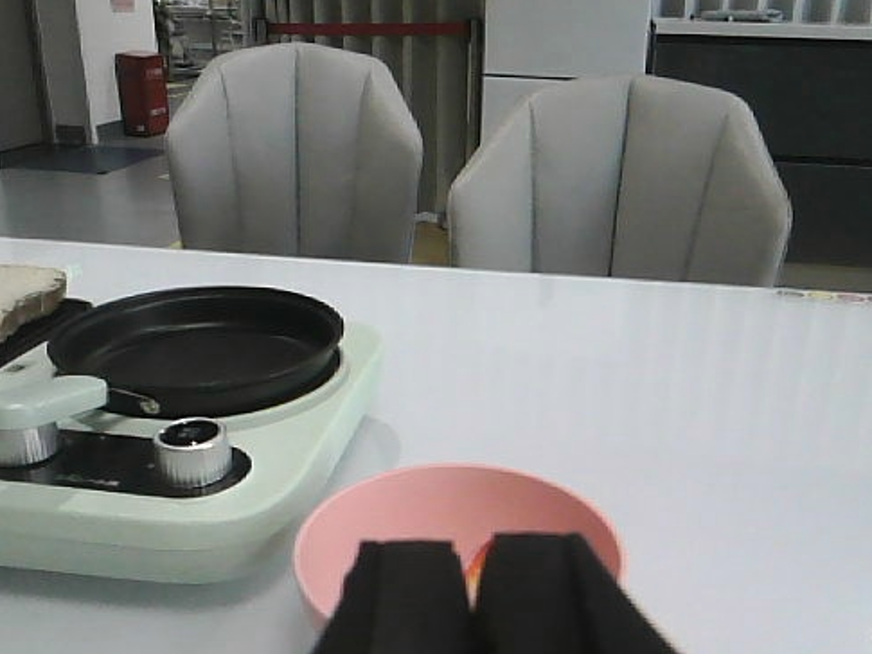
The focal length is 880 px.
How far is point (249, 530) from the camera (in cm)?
38.0
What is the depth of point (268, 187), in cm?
179.3
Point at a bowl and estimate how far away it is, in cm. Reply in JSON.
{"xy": [462, 503], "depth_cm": 41.3}
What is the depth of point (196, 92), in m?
1.702
